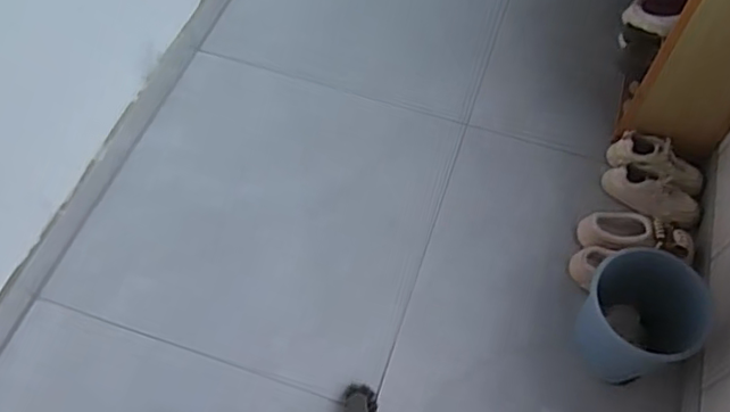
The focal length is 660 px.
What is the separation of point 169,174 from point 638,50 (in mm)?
1243

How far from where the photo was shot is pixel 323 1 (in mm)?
2182

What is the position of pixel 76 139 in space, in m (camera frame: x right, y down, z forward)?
(-0.662, -0.153, 1.527)

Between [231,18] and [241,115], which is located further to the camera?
[231,18]

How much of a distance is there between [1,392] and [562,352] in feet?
3.99

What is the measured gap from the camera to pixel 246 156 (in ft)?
5.93

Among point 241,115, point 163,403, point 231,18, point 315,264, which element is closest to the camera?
point 163,403

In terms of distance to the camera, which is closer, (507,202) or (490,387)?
(490,387)

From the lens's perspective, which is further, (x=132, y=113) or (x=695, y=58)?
(x=132, y=113)

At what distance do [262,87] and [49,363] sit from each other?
3.020ft

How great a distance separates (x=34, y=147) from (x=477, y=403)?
3.580ft

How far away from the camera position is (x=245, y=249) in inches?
65.37

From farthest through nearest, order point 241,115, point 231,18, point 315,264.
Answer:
1. point 231,18
2. point 241,115
3. point 315,264

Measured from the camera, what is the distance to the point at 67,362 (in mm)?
1464

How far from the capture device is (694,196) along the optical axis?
67.98 inches

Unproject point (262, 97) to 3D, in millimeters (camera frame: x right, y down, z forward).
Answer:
(-294, -310, 1898)

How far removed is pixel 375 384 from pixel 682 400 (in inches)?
26.01

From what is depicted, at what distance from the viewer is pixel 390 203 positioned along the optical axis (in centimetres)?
173.9

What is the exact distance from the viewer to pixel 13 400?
1.42 metres

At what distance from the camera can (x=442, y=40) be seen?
6.885ft

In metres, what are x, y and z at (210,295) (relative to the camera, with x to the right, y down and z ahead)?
(-0.369, 0.214, 1.591)

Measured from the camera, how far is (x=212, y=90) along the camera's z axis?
1872 mm

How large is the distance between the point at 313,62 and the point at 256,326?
2.848ft
